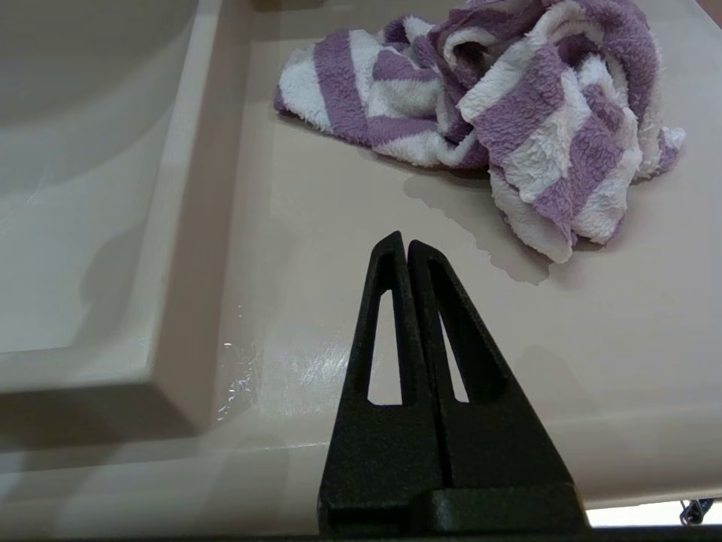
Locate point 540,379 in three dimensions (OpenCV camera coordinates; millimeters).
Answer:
(82, 49, 219)

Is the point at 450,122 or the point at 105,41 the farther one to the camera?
the point at 105,41

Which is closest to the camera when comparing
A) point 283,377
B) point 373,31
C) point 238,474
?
point 238,474

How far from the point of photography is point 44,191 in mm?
367

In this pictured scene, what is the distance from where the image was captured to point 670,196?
271mm

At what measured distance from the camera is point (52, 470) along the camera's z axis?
0.685ft

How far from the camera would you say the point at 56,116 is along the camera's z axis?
40.6 cm

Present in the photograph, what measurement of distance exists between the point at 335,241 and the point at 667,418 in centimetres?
18.1

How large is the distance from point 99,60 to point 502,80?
1.062 feet

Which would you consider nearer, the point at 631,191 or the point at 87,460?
the point at 87,460

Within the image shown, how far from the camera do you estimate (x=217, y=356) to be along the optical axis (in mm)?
235

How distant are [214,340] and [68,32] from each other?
299 millimetres

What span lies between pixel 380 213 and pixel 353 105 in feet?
0.250

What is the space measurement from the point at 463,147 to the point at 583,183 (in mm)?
65

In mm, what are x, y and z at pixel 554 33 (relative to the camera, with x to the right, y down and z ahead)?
(91, -111, 223)

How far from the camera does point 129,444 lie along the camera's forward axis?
21.2 centimetres

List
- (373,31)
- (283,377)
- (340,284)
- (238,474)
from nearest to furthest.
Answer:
(238,474) < (283,377) < (340,284) < (373,31)

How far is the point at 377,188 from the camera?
28.8cm

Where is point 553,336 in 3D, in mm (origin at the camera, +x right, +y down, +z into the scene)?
(93, 32, 230)

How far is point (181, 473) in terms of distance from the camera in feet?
0.671

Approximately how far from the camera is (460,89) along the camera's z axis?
0.858 feet

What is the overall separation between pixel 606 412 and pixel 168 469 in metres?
0.191

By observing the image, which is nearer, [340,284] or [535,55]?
[535,55]
